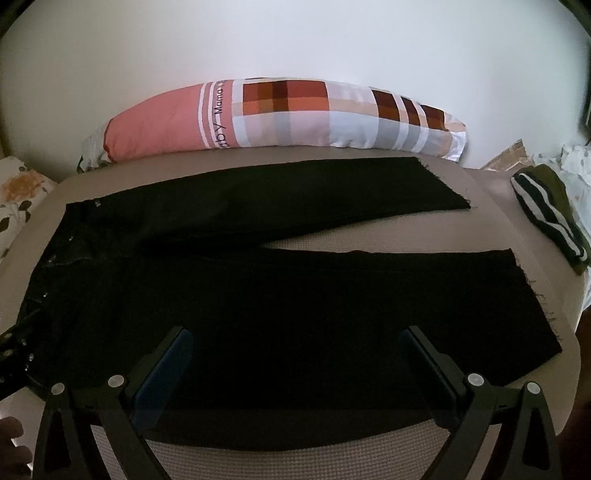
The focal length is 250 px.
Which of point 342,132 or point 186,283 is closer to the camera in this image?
point 186,283

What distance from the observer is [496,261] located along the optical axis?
0.886 feet

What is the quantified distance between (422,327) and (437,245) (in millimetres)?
141

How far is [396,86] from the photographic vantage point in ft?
1.560

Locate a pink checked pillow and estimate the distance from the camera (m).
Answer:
(281,114), 0.441 m

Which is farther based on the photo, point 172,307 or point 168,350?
point 172,307

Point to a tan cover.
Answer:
(297, 456)

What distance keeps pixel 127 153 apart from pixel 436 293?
691 mm

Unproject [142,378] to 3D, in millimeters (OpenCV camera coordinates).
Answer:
(-54, 47, 64)

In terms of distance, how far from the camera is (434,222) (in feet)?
1.104

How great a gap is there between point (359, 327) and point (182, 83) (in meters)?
0.622

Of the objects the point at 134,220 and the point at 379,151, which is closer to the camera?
the point at 134,220

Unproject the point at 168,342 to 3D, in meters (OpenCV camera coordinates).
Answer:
(-0.055, 0.043, 0.088)

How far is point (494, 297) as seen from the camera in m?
0.229

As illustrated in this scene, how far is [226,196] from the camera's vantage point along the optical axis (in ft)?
1.152

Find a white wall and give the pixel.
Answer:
(297, 39)

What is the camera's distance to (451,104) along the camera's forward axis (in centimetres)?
48.9

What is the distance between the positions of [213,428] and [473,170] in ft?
2.557

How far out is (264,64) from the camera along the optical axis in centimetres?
45.1

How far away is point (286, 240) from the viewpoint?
0.975 feet
